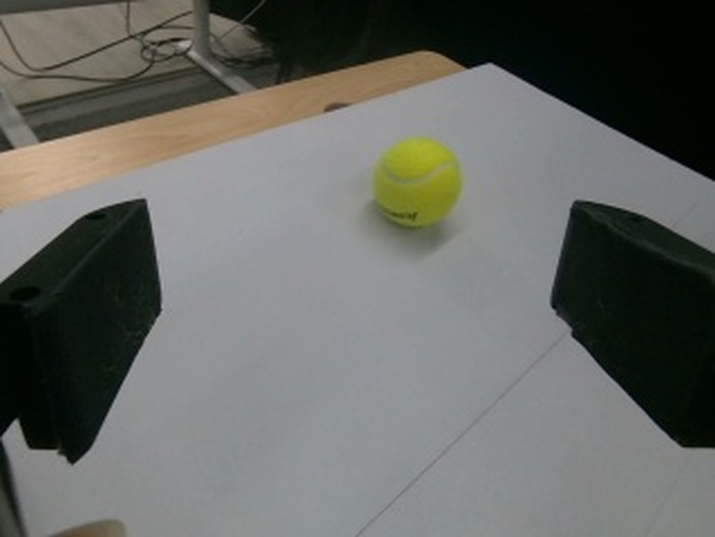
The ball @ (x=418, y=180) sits 13.3 inches from the camera.
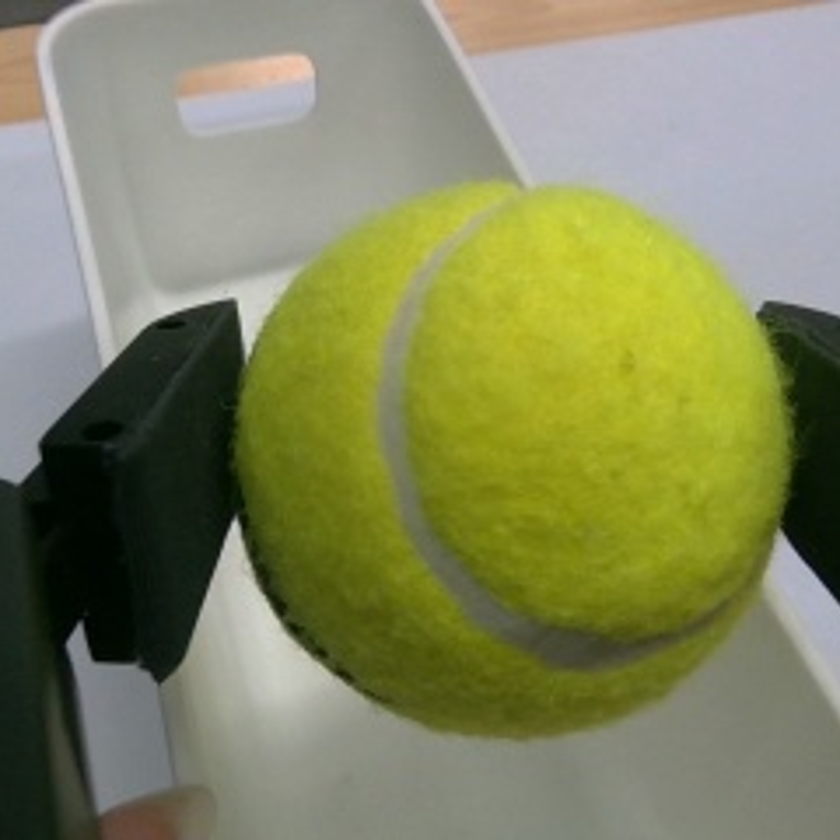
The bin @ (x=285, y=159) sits 9.5 inches from the camera.
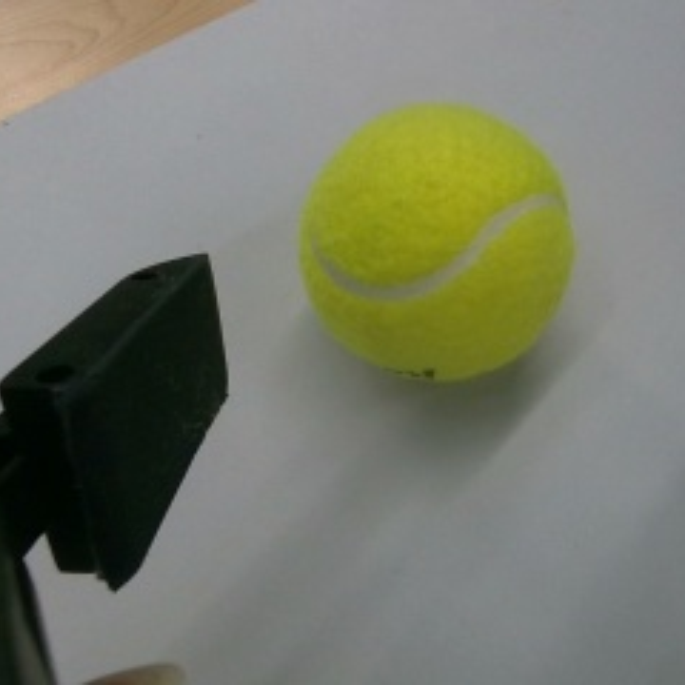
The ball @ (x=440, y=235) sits 4.8 inches from the camera.
